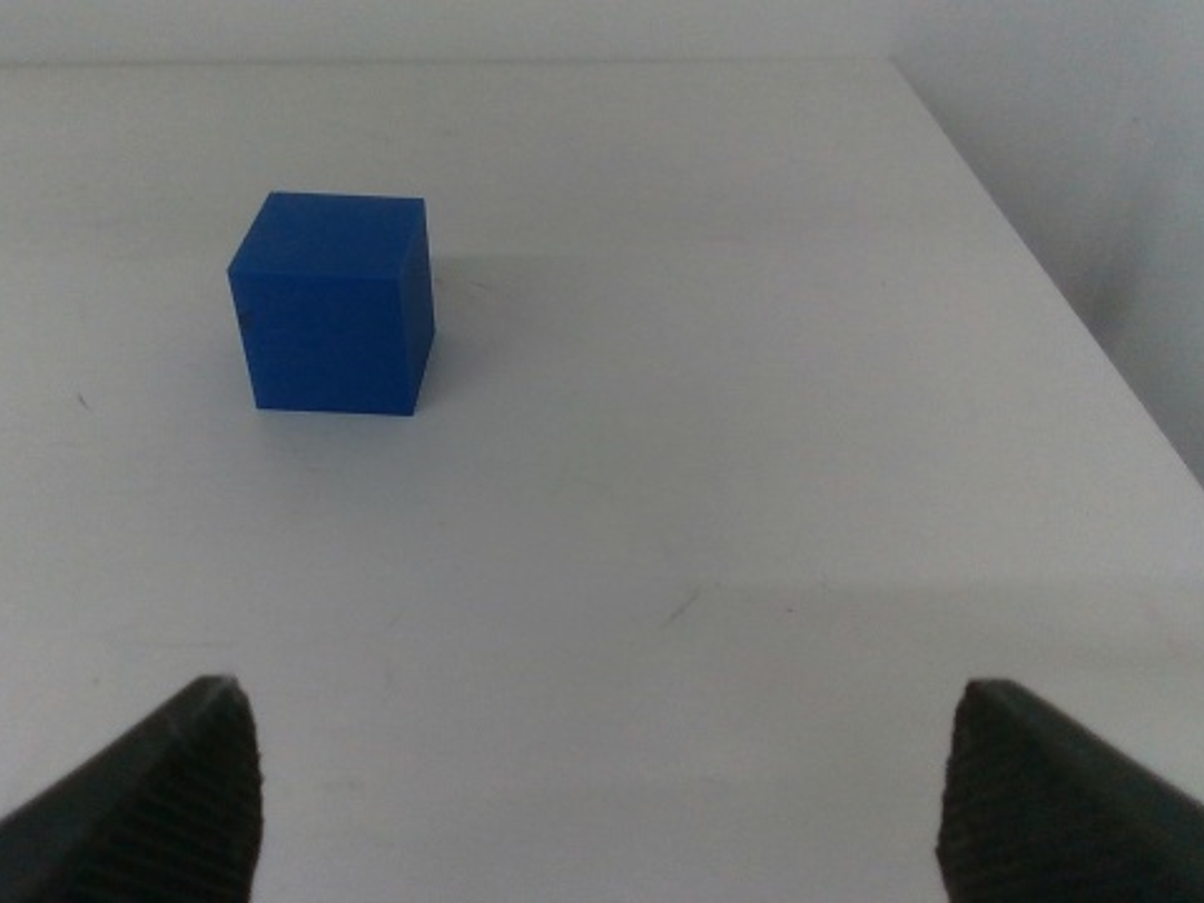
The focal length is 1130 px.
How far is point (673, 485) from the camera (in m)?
0.340
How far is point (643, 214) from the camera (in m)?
0.475
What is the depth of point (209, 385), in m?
0.381
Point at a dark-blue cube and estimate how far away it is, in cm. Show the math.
Pixel: (332, 259)
Endpoints: (326, 409), (335, 196)
Apparent size = sqrt((335 - 326)^2 + (409 - 196)^2) = 213 px
Actual size ≈ 6.9 cm
Depth = focal length * actual size / apparent size = 1130 * 6.9 / 213 = 36.6 cm
